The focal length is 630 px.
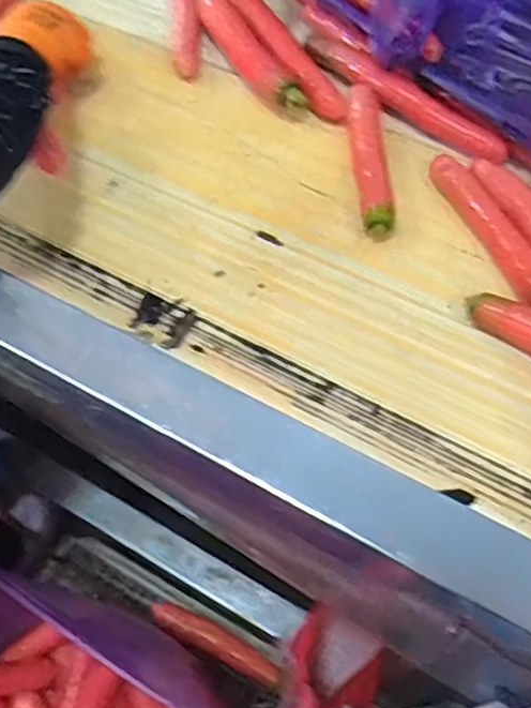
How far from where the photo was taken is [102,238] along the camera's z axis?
0.649 metres

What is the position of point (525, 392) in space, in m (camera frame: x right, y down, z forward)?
(0.234, 0.034, 0.570)

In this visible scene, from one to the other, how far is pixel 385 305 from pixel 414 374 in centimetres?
8.1

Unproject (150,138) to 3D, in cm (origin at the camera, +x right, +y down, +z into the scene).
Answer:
(-13.7, -25.7, 73.2)

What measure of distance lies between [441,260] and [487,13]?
1.093 feet

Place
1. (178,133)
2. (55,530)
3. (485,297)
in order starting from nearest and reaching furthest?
(485,297)
(55,530)
(178,133)

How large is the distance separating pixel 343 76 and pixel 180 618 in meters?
0.652

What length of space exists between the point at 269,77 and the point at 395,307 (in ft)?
1.133

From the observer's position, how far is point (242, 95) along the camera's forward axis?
769mm

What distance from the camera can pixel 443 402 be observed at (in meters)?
0.559

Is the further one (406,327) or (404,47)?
(404,47)

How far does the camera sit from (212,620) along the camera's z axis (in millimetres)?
676

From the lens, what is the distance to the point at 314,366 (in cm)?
57.5

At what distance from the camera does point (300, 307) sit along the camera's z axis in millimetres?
615

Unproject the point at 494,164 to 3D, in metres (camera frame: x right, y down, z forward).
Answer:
(0.260, -0.215, 0.698)

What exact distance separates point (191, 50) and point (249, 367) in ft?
1.499

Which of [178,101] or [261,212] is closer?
[261,212]

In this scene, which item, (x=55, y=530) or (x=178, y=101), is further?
(x=178, y=101)

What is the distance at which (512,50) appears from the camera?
747 mm

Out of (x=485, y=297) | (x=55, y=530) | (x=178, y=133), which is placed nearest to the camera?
(x=485, y=297)

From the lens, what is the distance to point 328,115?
73.6 centimetres

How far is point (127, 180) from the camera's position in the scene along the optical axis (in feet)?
2.288

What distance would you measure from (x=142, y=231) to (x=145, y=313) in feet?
0.339
